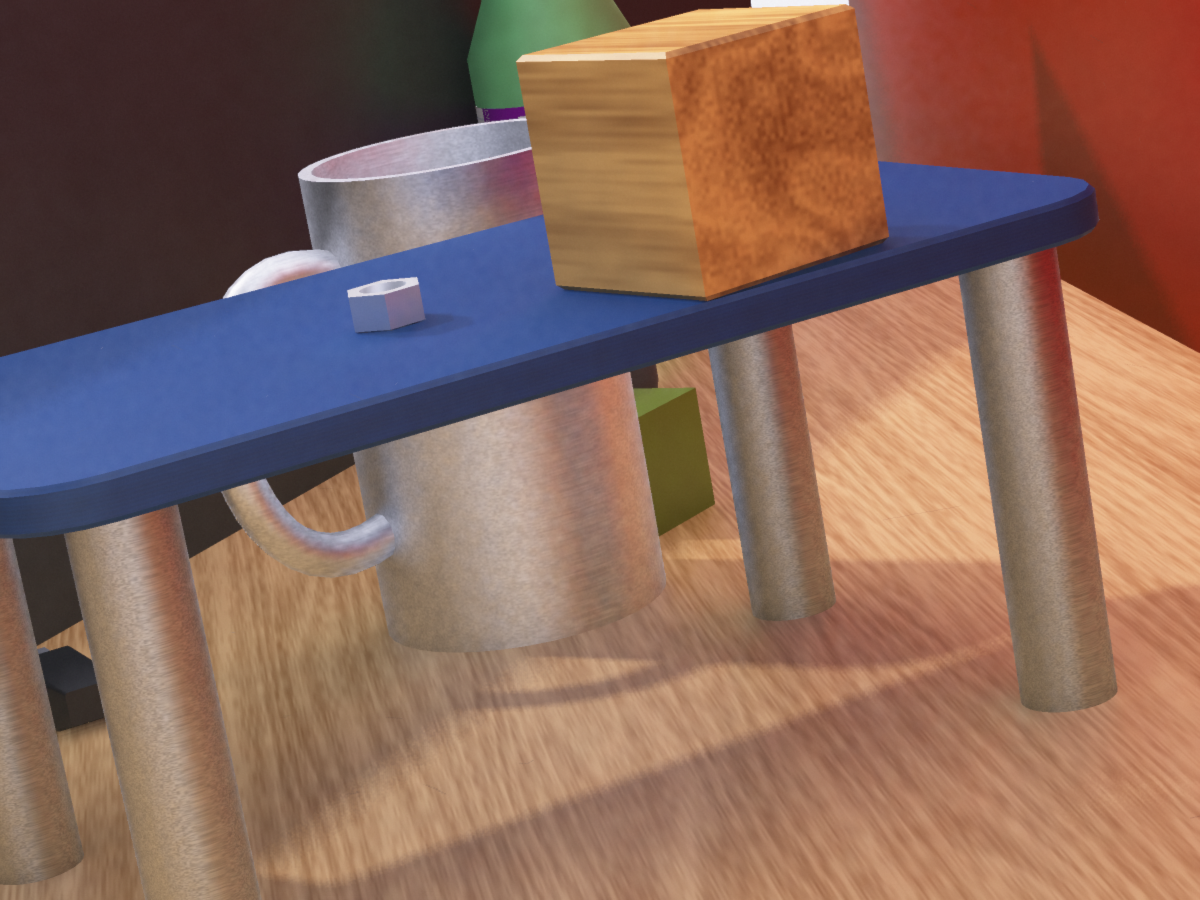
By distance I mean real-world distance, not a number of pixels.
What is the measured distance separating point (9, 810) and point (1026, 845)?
0.639ft

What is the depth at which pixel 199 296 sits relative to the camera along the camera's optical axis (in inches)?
32.04

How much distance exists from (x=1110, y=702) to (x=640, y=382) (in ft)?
0.87

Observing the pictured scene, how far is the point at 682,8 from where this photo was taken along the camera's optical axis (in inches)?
42.25

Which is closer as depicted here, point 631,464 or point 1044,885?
point 1044,885

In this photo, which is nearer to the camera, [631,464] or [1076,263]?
[631,464]

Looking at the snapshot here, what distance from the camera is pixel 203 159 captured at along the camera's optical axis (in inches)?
32.20

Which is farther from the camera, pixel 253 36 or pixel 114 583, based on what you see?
pixel 253 36

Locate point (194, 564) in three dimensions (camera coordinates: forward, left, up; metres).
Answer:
(0.799, 0.105, -0.030)

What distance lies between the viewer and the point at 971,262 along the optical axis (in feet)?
1.80

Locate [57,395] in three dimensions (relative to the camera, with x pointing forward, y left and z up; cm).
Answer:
(54.4, 9.6, 1.0)

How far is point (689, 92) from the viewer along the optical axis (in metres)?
0.52

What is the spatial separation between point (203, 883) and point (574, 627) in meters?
0.20

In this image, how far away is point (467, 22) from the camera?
3.092 feet

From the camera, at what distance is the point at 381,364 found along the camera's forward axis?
52.2 cm

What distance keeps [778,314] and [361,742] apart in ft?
0.51

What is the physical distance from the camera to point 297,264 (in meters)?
0.67
